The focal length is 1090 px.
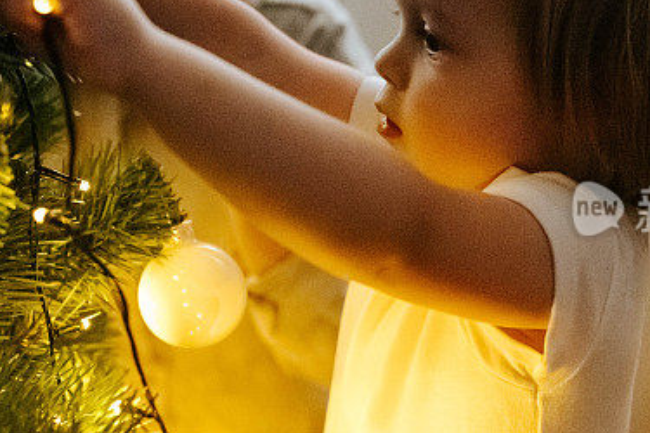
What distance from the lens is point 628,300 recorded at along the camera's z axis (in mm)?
544

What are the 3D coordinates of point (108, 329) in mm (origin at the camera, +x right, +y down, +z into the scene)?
(-118, 62, 584)

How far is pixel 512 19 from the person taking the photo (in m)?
0.53

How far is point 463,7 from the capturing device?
528mm

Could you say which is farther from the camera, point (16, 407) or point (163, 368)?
point (163, 368)

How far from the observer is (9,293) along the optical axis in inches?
18.2

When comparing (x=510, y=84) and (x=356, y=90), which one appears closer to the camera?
(x=510, y=84)

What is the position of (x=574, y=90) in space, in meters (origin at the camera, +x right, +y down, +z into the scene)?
(0.12, -0.06, 0.53)

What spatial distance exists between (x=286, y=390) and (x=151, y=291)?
0.88ft

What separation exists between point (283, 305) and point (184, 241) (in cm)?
15

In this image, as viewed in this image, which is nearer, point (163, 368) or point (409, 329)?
point (409, 329)

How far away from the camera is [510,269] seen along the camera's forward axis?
0.50 m

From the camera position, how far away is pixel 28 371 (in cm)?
44

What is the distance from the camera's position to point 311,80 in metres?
0.66

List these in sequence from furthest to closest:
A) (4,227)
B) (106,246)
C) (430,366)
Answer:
(430,366) > (106,246) > (4,227)

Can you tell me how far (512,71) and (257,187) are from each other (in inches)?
5.9

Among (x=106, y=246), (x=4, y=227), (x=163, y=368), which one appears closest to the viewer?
(x=4, y=227)

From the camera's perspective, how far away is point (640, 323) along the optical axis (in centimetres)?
56

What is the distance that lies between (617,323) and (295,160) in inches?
7.4

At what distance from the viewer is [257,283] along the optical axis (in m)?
0.69

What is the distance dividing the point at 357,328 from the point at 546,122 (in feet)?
0.60

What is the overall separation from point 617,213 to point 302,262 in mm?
218

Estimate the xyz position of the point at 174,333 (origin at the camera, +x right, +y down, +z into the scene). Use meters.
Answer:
(-0.07, 0.06, 0.52)
